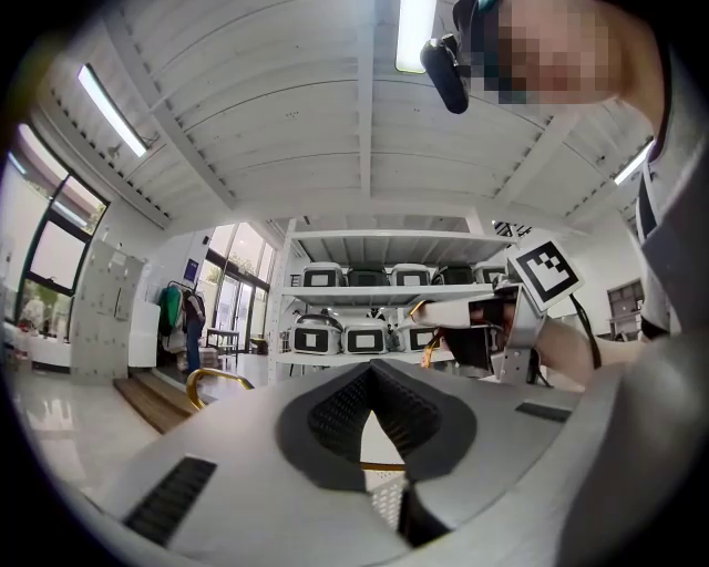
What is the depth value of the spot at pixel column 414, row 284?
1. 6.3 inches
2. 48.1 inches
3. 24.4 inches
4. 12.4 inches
2.
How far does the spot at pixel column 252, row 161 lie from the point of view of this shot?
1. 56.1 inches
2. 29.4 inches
1.
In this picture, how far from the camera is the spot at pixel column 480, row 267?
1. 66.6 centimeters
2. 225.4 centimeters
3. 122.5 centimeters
3.
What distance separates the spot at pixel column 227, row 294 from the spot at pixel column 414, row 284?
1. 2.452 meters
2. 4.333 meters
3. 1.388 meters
2.
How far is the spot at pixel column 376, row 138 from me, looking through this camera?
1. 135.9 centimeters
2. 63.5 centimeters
1.
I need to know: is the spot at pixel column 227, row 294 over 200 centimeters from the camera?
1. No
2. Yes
2.
